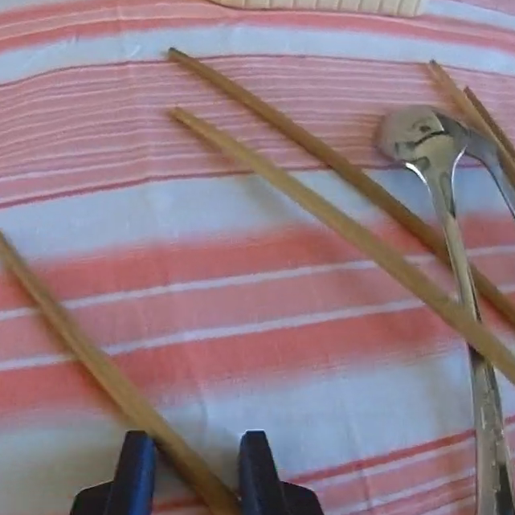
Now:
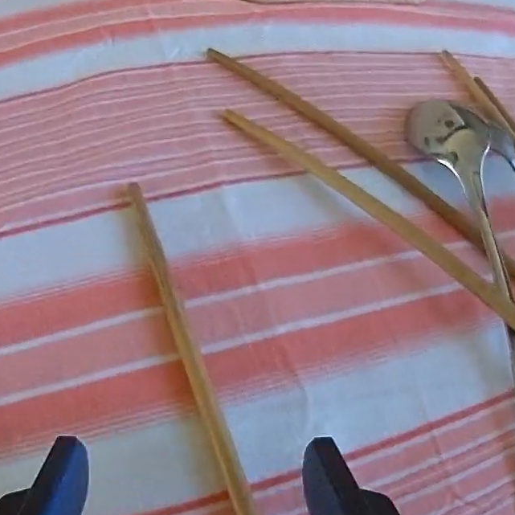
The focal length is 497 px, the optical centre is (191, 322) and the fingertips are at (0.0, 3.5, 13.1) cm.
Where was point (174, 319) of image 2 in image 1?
[58, 319]
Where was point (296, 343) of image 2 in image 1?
[203, 353]
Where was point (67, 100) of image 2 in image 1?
[20, 94]
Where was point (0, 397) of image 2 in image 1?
out of view
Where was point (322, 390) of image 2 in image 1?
[227, 408]
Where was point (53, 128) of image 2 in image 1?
out of view
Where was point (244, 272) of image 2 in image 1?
[158, 272]
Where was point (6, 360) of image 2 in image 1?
out of view
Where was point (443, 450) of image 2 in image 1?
[374, 495]
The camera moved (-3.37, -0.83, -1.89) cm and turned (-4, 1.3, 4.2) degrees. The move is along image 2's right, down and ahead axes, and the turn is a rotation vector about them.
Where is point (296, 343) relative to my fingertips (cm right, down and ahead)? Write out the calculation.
In image 1: (203, 353)
Lens distortion: small
Corrected for the turn = (203, 353) rotated by (4, -1.3, -4.2) degrees = (193, 318)
Parallax in x = 193 - 296 = -103 px
Pixels from centre = 193 - 191 = 2 px
Depth = (focal length * move right - pixels from centre * move ahead) / parallax = (497 * (-3.37) - 2 * (-1.89)) / (-103) = (-1674.89 - (-3.78)) / (-103) = -1671.11 / (-103) = 16.2 cm
Right of the camera = (x - centre x) * depth / focal length = (296 - 191) * 16.2 / 497 = 3.4 cm
Down from the camera = (y - centre y) * depth / focal length = (343 - 322) * 16.2 / 497 = 0.7 cm
From the fingertips = (right, down, depth) - fingertips = (3.4, 0.7, 16.2) - (0.0, 3.5, 13.1) = (3.4, -2.8, 3.1) cm
Would the fingertips close on that exact spot? no
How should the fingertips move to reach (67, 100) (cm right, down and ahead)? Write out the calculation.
In image 1: (20, 94)
Lens distortion: too large to triangulate
Depth by eye: about 20.8 cm
Right of the camera: about -5.7 cm
Down from the camera: about -10.2 cm
From the fingertips = (right, down, depth) - fingertips = (-5.7, -10.2, 20.8) - (0.0, 3.5, 13.1) = (-5.7, -13.7, 7.7) cm
Would the fingertips close on that exact spot? no
